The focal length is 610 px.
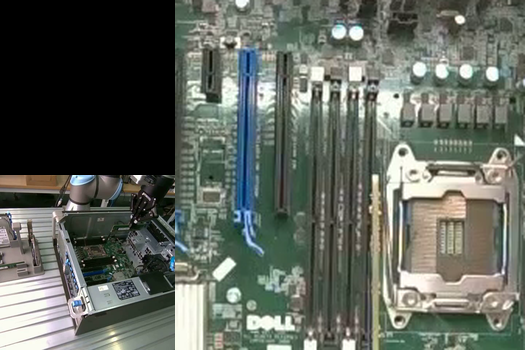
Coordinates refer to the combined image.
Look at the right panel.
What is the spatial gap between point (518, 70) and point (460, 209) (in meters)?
0.088

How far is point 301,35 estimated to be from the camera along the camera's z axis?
1.195 feet

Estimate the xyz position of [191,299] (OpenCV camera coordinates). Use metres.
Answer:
(-0.088, 0.069, 0.332)

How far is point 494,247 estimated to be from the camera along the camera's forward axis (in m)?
0.348

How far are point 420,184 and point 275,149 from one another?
84 mm

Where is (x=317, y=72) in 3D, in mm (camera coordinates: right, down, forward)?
(-18, -55, 342)

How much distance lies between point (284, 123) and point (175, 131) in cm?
6.2

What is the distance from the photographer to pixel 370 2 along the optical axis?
355 mm

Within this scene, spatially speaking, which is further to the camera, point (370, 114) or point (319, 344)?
point (370, 114)

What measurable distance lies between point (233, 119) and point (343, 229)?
0.291 ft

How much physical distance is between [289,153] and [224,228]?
0.056 meters

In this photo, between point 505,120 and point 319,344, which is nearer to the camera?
point 319,344

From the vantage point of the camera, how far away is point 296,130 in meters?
0.354

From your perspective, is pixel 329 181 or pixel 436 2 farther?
pixel 436 2

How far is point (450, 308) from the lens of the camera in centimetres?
33.9

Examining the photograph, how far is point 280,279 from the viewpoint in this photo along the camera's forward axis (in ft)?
1.120

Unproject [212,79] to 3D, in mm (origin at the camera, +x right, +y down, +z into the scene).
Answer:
(-76, -52, 348)

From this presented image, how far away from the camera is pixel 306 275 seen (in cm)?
34.0

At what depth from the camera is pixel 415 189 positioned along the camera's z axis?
1.139 feet

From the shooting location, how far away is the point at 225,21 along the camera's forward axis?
36.3cm

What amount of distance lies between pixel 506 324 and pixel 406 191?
9.5cm
